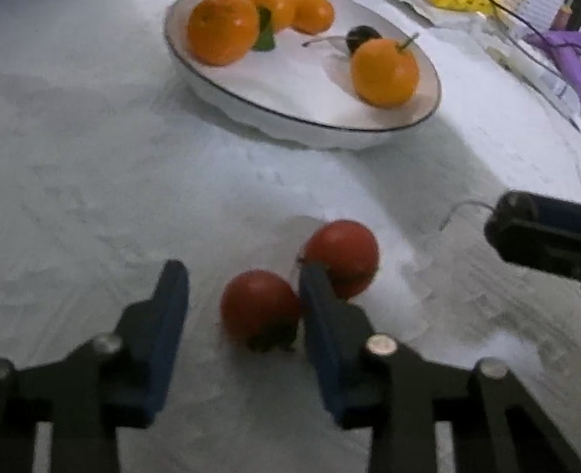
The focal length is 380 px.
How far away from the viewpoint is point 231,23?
0.594 ft

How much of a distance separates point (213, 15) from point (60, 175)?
0.389 ft

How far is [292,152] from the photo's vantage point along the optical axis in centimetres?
19.0

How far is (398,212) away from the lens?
0.188 meters

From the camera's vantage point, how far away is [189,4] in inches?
8.01

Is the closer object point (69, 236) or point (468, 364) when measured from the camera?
point (69, 236)

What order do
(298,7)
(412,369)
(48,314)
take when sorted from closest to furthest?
(412,369) → (48,314) → (298,7)

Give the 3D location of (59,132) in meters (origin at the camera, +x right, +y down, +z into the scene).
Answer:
(-0.112, -0.048, 0.155)

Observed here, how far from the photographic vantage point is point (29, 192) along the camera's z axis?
0.135 meters

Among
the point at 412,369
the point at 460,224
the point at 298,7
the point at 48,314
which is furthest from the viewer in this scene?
the point at 298,7

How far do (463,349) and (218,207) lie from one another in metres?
0.129

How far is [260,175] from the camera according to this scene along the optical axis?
0.177 m

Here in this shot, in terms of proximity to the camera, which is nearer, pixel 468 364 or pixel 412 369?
pixel 412 369

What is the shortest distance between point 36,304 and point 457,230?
0.656ft

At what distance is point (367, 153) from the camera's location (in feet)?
0.673

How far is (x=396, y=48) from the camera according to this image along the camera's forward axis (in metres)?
0.199

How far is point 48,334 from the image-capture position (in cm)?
11.1

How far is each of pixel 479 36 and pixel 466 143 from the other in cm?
23.8

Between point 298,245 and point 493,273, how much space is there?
11.0 centimetres

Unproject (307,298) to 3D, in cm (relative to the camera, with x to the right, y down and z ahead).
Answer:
(0.5, 1.8, 11.1)

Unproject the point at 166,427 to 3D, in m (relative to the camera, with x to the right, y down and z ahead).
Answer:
(-0.038, 0.065, 0.110)

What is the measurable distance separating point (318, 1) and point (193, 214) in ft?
0.621

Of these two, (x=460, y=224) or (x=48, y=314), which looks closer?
(x=48, y=314)
